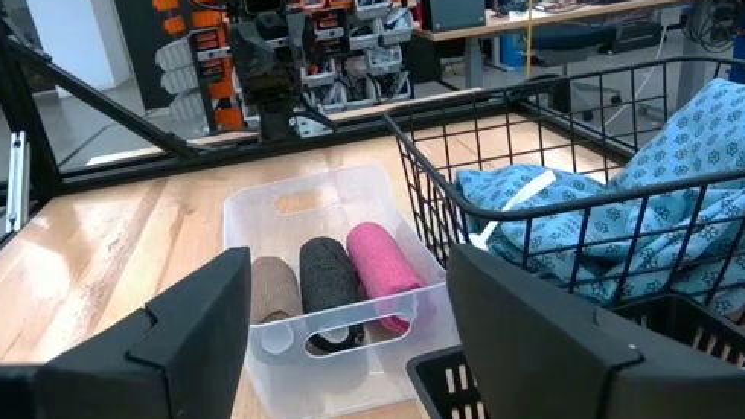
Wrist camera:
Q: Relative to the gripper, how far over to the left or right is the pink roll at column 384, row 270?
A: It's 4.9 cm right.
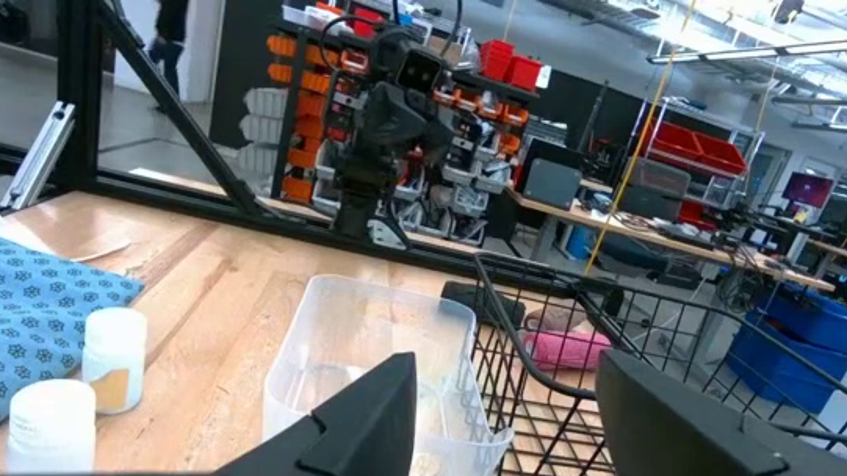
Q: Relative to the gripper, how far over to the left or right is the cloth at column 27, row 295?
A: It's 32.5 cm left.
